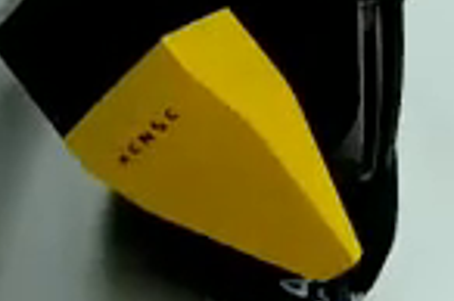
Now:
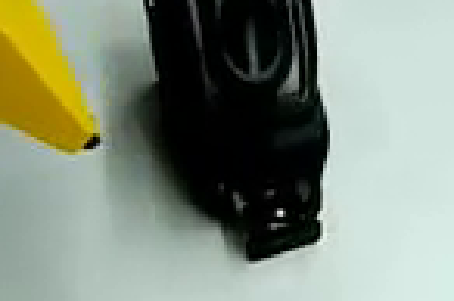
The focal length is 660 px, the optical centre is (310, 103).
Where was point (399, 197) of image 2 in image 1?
out of view
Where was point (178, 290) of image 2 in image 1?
out of view
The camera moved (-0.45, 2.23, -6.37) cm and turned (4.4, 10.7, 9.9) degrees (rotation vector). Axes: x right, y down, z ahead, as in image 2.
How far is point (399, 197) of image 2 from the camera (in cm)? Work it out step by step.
Match in image 1: out of view, so can't triangulate
Estimated depth ≈ 21.5 cm
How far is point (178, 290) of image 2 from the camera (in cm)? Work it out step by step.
Match in image 1: out of view, so can't triangulate
Estimated depth ≈ 18.6 cm
